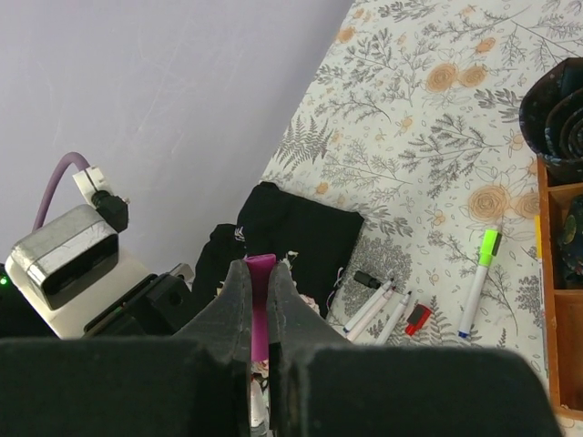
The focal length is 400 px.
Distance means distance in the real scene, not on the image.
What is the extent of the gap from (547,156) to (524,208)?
8.5 cm

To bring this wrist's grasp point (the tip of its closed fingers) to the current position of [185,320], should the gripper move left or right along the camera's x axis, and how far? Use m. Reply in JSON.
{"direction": "left", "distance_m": 0.049}

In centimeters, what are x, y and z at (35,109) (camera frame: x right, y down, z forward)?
(-35.2, -15.0, 51.9)

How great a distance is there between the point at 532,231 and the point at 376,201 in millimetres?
179

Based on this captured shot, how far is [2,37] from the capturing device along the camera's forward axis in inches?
18.51

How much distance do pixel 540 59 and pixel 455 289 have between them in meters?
0.25

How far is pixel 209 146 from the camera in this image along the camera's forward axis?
0.69 metres

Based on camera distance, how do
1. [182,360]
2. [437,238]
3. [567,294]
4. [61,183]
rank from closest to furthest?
[182,360] < [567,294] < [437,238] < [61,183]

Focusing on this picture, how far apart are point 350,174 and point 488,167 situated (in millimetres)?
182

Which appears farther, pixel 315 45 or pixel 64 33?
pixel 315 45

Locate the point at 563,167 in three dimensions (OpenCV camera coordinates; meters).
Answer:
(0.210, -0.039, 0.319)

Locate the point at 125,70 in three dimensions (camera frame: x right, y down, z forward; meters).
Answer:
(-0.244, -0.217, 0.564)

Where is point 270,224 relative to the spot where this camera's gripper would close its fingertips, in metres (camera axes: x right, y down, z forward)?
(-0.021, -0.010, 0.432)

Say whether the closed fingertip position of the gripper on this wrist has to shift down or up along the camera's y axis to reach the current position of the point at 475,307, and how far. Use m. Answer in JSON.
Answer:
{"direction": "down", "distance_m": 0.066}

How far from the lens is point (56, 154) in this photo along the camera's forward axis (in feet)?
1.82

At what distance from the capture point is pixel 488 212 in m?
0.41

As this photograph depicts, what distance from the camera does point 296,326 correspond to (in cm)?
8.5

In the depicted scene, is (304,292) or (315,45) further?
(315,45)

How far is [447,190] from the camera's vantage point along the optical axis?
0.45 meters

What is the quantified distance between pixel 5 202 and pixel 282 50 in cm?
50.5

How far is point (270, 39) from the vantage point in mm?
675

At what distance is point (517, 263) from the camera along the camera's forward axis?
0.38 m

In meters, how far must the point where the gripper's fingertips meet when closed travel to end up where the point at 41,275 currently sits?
0.10

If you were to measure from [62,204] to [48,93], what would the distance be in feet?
0.54

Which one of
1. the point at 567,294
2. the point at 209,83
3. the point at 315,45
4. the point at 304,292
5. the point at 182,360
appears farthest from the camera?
the point at 315,45

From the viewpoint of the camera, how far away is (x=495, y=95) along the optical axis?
0.45 meters

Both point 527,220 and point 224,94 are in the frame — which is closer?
point 527,220
